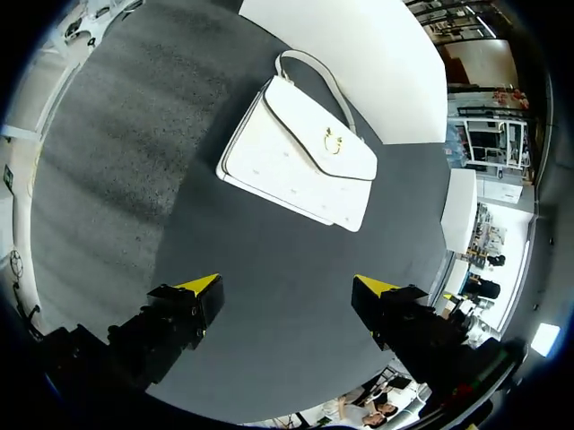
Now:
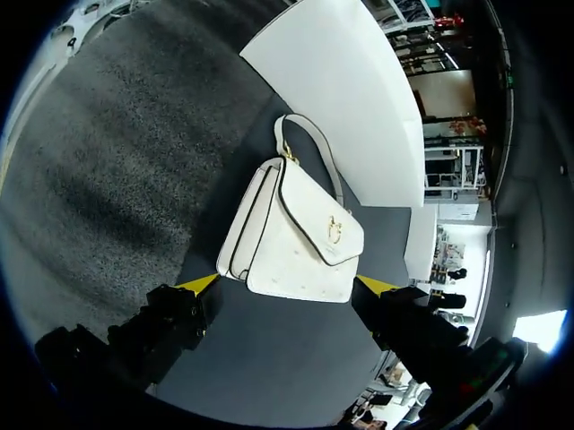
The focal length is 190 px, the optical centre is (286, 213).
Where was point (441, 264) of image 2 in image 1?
[482, 247]
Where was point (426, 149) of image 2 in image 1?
[470, 118]
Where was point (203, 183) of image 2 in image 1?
[209, 105]
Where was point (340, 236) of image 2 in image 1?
[339, 148]
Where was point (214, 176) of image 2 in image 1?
[219, 100]
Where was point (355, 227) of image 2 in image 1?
[364, 151]
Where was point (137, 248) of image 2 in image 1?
[151, 157]
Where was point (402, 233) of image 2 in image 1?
[439, 192]
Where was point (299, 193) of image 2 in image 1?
[286, 100]
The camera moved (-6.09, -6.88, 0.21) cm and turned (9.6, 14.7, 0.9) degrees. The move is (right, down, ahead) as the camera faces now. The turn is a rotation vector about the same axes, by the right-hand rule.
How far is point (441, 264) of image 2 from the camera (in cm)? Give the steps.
Match in image 1: (482, 247)
Lens distortion: too large to triangulate
Estimated depth ≈ 393.5 cm
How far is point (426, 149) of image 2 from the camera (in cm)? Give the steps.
Match in image 1: (470, 118)
Lens distortion: too large to triangulate
Estimated depth ≈ 243.0 cm
